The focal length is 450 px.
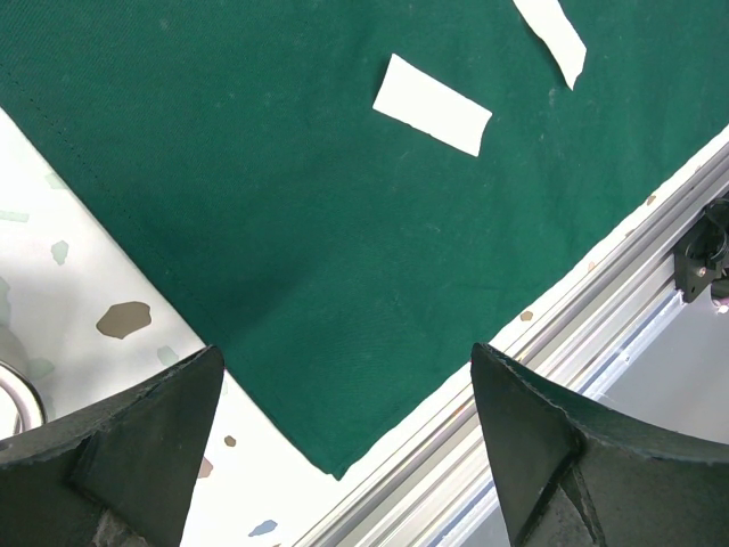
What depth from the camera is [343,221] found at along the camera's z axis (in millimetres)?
205

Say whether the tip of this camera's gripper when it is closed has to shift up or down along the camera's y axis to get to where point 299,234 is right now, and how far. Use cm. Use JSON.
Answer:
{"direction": "up", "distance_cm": 4.3}

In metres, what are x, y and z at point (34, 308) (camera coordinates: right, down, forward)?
(-0.118, 0.011, 0.154)

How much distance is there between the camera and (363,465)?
264mm

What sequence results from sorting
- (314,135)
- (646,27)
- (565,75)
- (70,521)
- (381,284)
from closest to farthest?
(70,521) < (314,135) < (381,284) < (565,75) < (646,27)

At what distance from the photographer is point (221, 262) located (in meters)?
0.18

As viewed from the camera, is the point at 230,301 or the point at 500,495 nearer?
the point at 500,495

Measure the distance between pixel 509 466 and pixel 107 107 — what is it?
0.16 meters

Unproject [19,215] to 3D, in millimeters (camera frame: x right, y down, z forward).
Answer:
(-115, -20, 144)

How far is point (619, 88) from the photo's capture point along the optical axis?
0.28m

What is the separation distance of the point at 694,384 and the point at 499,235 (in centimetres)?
40.4

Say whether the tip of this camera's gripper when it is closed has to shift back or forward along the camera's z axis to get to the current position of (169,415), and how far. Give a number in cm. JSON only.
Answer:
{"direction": "back", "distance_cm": 4.3}

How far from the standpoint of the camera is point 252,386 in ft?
0.68

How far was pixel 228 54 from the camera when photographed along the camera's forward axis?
0.524 feet

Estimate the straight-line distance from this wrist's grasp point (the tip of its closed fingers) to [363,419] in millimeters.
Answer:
115

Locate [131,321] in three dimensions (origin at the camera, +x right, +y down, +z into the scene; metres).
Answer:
(-0.094, 0.017, 0.172)

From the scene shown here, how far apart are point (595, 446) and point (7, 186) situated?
17.7 cm

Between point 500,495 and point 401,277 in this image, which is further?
point 401,277

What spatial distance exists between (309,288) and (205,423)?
0.285 ft

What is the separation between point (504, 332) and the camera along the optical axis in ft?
0.97

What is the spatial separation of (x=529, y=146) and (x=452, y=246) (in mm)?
74

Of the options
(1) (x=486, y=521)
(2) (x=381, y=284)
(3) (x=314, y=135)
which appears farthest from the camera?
(1) (x=486, y=521)

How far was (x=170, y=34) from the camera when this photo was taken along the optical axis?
149 millimetres

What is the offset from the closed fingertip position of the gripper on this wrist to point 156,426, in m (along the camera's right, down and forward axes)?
(-0.041, 0.009, -0.048)

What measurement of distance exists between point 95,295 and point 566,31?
0.866 ft

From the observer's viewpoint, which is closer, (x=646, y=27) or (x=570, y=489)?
(x=570, y=489)

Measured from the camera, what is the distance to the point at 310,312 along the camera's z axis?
0.21 m
